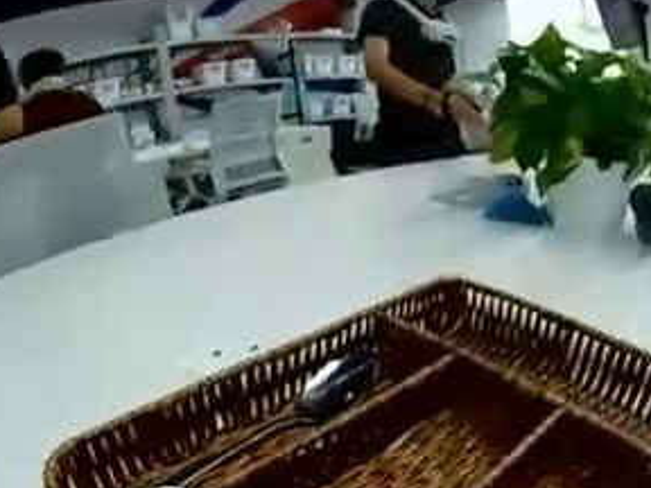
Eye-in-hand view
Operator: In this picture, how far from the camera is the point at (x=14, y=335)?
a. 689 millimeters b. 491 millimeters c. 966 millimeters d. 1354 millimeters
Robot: b.
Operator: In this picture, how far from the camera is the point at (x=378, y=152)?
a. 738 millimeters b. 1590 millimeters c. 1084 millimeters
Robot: b.
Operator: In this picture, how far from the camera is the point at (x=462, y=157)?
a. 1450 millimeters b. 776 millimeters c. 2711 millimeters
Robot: a.
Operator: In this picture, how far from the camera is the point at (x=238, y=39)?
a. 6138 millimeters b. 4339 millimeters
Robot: b.
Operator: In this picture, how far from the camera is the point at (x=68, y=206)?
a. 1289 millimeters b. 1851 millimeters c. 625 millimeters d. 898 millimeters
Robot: d.
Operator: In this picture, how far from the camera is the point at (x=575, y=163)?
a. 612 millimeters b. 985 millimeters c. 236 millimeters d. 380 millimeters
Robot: a.
